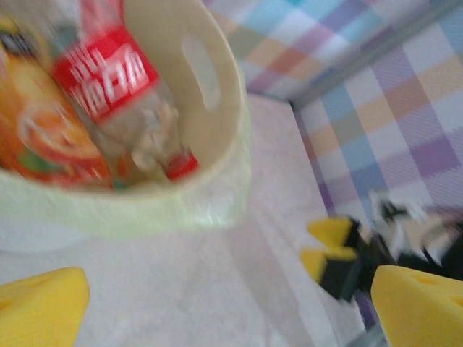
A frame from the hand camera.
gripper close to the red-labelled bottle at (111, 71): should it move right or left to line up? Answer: left
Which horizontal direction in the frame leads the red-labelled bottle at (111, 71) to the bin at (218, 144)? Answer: right
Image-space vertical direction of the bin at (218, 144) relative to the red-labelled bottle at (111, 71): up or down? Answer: down
